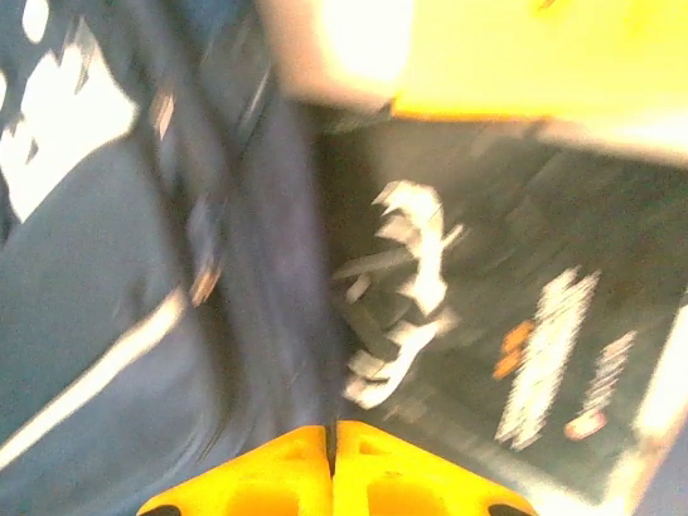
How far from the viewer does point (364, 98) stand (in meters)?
0.213

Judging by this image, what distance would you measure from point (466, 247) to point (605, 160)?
55 millimetres

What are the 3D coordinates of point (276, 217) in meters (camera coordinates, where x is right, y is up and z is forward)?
(-0.029, 0.017, 0.212)

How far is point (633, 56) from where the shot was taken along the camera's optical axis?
0.160 metres

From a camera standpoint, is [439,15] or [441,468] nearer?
[441,468]

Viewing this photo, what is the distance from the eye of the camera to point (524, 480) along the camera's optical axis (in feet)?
0.619

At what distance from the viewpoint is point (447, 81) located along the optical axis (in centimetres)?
19.3

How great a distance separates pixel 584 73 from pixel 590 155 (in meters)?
0.027

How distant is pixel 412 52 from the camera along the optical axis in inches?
7.85

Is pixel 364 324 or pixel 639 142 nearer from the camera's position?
pixel 639 142

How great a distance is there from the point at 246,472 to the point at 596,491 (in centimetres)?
15.6

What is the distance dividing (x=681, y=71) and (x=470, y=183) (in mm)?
71

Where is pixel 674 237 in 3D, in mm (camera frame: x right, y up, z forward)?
(102, 6, 158)

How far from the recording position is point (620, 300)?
167 millimetres

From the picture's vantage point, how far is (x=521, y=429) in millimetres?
188

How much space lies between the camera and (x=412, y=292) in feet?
0.676
